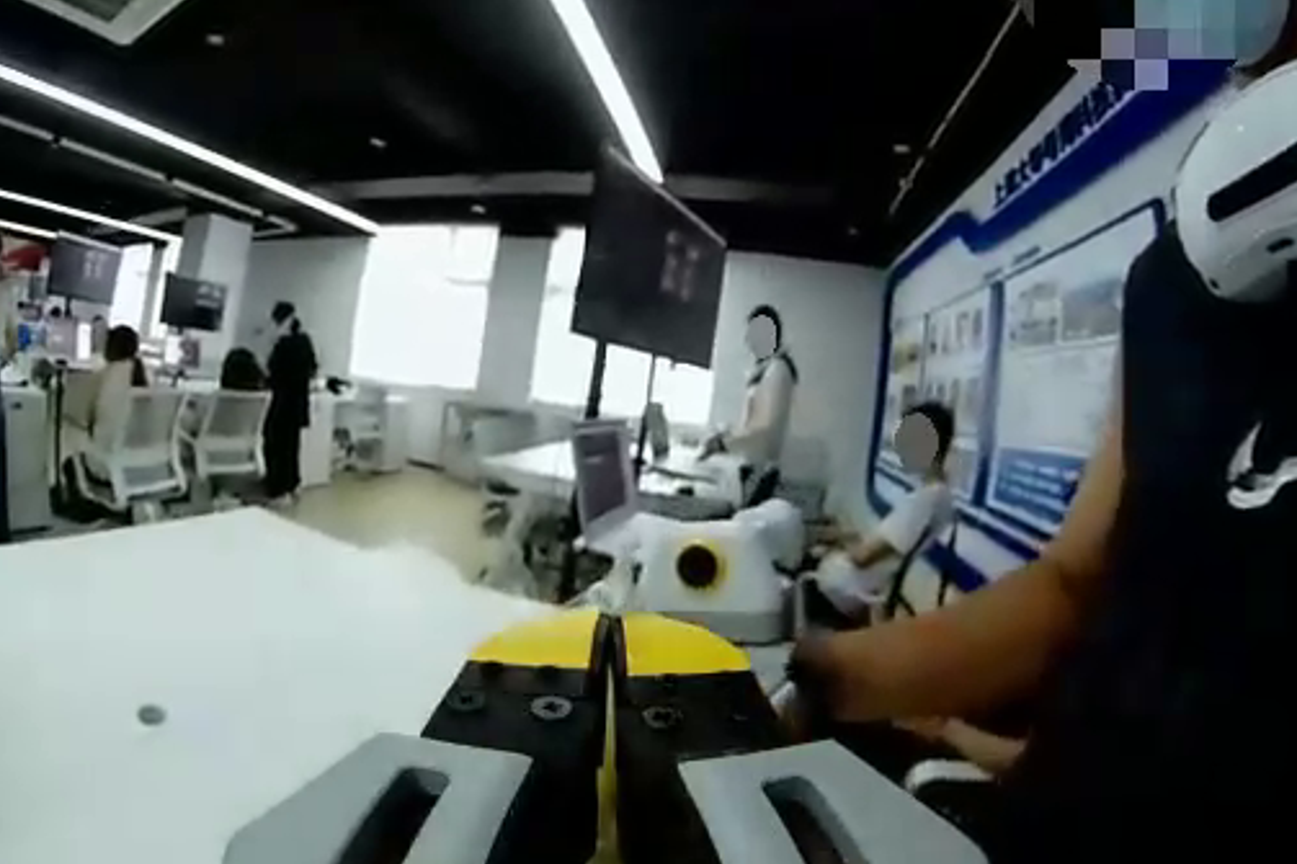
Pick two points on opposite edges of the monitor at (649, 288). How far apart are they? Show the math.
True span ~ 34.4 cm
Opposite edges: (639, 349), (666, 191)
Span in the image = sqrt((666 - 639)**2 + (349 - 191)**2) = 160 px
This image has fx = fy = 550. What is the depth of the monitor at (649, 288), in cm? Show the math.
Depth = focal length * true span / span in the image = 550 * 34.4 / 160 = 118.2 cm
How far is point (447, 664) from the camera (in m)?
0.675
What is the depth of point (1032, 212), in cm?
174.4
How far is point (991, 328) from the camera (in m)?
2.139
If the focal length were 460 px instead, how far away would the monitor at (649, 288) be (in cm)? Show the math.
Depth = focal length * true span / span in the image = 460 * 34.4 / 160 = 98.9 cm
